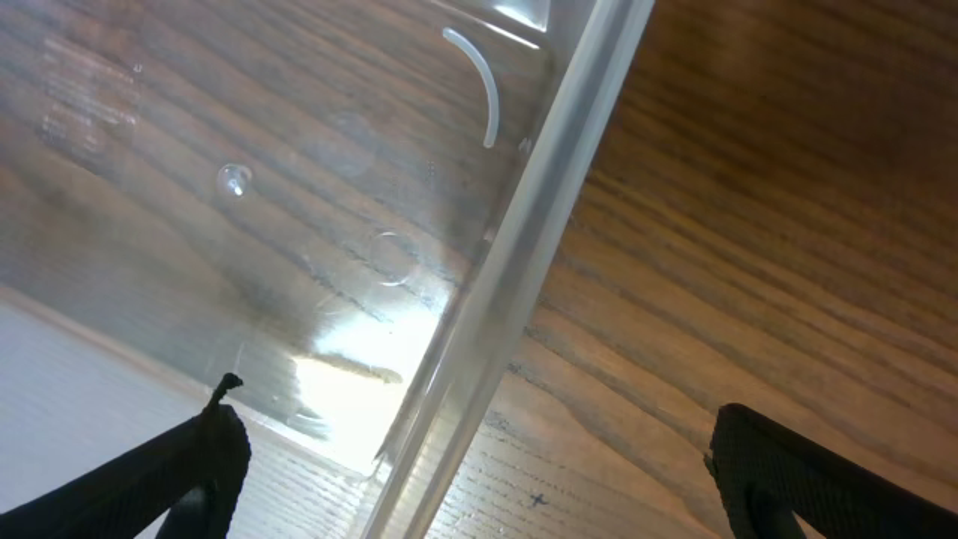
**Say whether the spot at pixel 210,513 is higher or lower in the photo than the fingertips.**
The spot at pixel 210,513 is lower in the photo.

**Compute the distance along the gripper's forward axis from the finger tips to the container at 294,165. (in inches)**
Close to 3.6in.

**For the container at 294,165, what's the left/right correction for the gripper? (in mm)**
It's 62mm to the left.

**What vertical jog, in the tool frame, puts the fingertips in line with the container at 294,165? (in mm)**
It's 34mm up.

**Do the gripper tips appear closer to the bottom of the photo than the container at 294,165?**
Yes.

